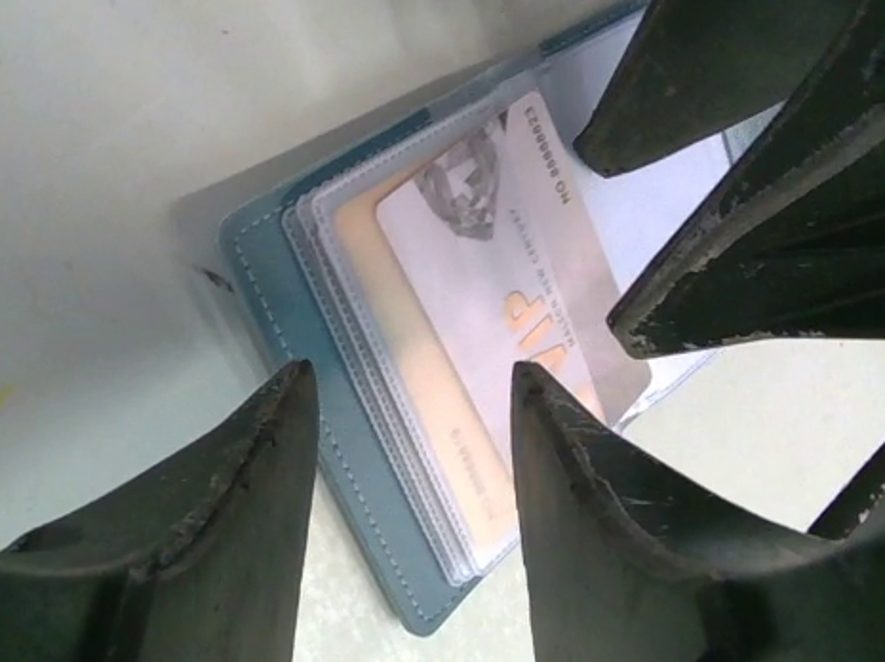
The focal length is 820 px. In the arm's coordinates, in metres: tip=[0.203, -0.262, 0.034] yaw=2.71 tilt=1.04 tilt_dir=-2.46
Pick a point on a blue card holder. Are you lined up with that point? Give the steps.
Blue card holder: pixel (570, 65)
Going straight down, the gripper lands at: (356, 371)
Error right in the picture: about 0.060 m
Error up in the picture: about 0.071 m
Picture right, in the arm's axes = (cos(yaw), sin(yaw)) = (cos(2.71), sin(2.71)) = (-0.908, 0.418)
Picture up, in the arm's axes = (-sin(yaw), cos(yaw)) = (-0.418, -0.908)
Move = error right * picture right + error up * picture up = 0.060 * (-0.908, 0.418) + 0.071 * (-0.418, -0.908) = (-0.084, -0.039) m
New position = tip + move = (0.203, -0.262) + (-0.084, -0.039) = (0.119, -0.301) m
Length of the move = sqrt((-0.084)^2 + (-0.039)^2) = 0.093 m
Lined up (within 0.02 m)? 0.093 >= 0.02, so no
